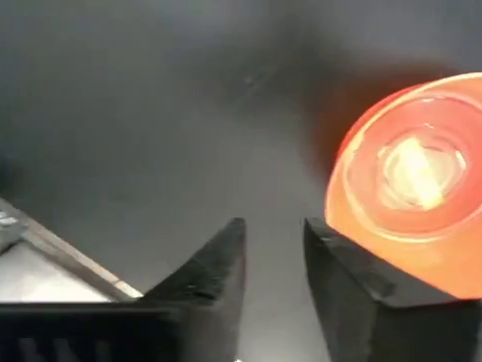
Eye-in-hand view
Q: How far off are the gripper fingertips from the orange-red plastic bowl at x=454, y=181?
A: 5.4 inches.
